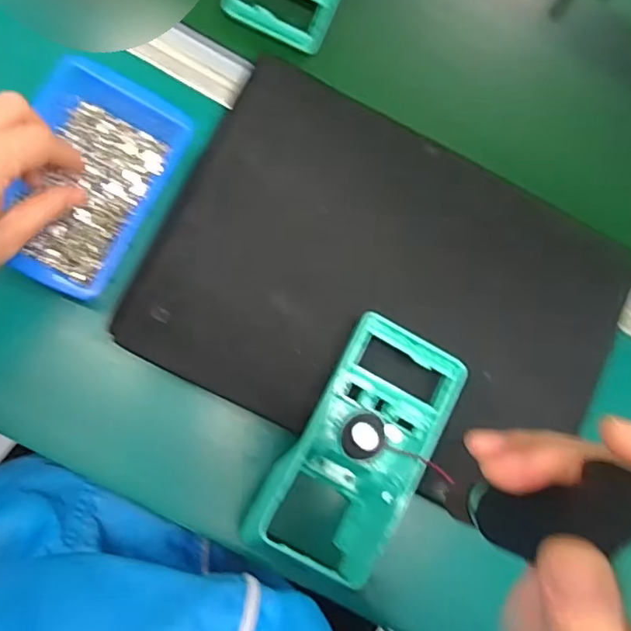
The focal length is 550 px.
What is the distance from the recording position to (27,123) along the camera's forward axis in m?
0.286

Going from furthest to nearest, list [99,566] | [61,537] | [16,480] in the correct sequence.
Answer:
[16,480] > [61,537] > [99,566]

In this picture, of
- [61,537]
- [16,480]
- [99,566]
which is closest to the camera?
[99,566]

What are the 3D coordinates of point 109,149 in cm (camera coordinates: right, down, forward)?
(-15.5, -12.4, 39.3)

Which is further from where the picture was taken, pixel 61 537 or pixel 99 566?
pixel 61 537

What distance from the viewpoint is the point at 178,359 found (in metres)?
0.382

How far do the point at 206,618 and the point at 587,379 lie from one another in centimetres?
34.0

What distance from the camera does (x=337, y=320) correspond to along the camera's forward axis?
412 mm

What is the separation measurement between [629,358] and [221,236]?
0.399 meters

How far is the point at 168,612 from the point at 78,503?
17.2 cm

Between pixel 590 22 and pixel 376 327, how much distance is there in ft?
1.352

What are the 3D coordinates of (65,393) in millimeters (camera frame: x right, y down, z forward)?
(-222, 69, 457)

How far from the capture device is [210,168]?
0.401 metres

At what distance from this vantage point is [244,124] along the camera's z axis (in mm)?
408

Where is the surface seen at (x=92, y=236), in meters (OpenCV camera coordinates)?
(-0.163, -0.058, 0.378)

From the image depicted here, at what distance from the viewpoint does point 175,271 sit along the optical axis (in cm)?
37.6

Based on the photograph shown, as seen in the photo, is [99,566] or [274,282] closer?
[99,566]

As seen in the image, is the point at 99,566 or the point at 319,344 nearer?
the point at 99,566

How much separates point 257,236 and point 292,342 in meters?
0.080

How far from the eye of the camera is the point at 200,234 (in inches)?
14.99

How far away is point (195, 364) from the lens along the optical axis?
1.261 feet

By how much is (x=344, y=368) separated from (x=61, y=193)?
21.5 cm

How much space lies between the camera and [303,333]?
0.399 m
